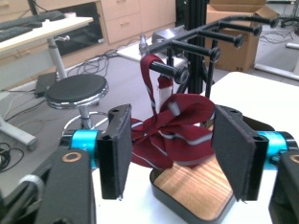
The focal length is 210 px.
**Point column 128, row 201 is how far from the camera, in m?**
0.275 meters.

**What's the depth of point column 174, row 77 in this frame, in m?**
0.156 meters.

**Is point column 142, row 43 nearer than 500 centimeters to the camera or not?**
Yep.

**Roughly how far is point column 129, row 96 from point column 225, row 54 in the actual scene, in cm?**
94.8 centimeters.

